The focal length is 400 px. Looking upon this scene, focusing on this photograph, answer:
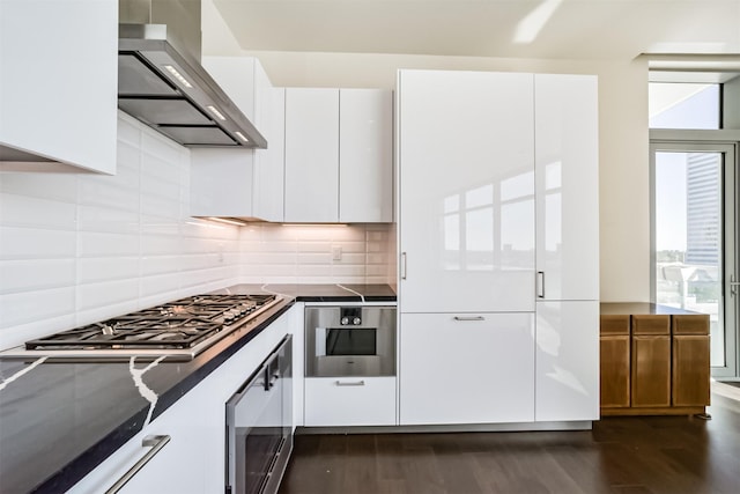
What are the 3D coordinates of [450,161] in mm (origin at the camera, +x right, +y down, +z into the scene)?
(483, -514, 2379)

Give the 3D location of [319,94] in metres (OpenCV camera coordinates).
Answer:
(-0.33, -1.02, 2.63)

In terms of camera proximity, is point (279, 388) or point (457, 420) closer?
point (279, 388)

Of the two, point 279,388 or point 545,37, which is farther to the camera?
point 545,37

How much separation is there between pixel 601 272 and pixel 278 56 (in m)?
3.10

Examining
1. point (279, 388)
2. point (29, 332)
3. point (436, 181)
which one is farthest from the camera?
point (436, 181)

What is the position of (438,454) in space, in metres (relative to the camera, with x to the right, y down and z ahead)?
(0.39, 1.16, 2.22)

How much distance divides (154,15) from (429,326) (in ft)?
6.41

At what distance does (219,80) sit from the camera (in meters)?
2.20

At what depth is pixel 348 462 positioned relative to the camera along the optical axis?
6.97 feet

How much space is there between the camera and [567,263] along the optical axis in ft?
7.96

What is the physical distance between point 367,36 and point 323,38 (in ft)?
1.06

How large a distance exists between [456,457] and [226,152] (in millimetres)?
2145

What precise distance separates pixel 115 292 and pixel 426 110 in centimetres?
186

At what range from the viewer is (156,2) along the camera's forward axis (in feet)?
4.12

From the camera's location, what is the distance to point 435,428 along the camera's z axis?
8.06ft

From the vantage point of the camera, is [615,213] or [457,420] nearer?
[457,420]

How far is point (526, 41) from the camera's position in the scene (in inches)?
115

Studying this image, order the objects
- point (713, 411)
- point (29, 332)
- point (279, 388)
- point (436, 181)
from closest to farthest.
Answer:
1. point (29, 332)
2. point (279, 388)
3. point (436, 181)
4. point (713, 411)

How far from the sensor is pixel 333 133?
2639 mm

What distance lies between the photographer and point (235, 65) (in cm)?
221

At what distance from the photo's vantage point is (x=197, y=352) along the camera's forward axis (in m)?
1.03

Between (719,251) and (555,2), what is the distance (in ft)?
8.85
